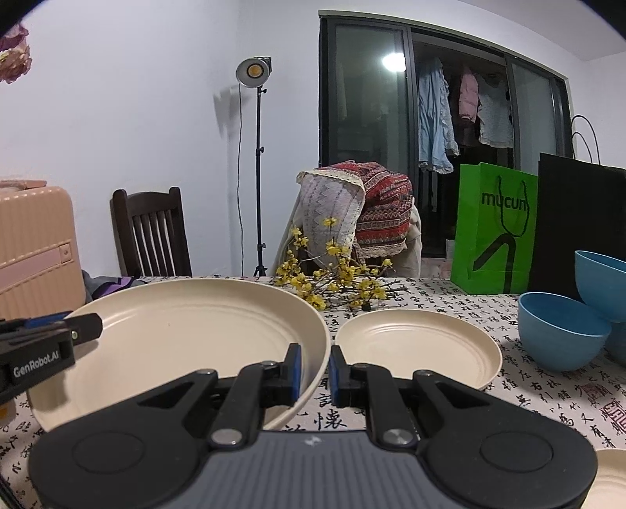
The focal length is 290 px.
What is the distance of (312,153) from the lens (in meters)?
1.852

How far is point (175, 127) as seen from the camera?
3.443ft

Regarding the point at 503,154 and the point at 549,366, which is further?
the point at 503,154

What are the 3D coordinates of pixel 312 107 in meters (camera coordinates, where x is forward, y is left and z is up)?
(1.735, 0.015, 1.190)

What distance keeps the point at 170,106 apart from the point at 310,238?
2.790ft

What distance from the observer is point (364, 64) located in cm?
173.7

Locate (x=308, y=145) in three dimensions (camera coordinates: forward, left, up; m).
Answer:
(1.810, 0.038, 0.920)

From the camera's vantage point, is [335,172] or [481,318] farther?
[335,172]

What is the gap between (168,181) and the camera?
105.8cm

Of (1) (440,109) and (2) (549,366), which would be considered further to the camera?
(1) (440,109)

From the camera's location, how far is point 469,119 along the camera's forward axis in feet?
7.209

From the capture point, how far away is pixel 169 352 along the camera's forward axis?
18.3 centimetres

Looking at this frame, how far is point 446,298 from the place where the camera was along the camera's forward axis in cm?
54.5

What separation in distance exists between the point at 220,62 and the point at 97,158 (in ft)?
4.247

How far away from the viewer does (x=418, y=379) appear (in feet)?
0.273

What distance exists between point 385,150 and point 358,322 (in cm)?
194.6

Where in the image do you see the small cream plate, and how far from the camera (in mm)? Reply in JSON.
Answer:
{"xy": [418, 348], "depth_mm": 363}

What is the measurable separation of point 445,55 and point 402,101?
3.209 ft
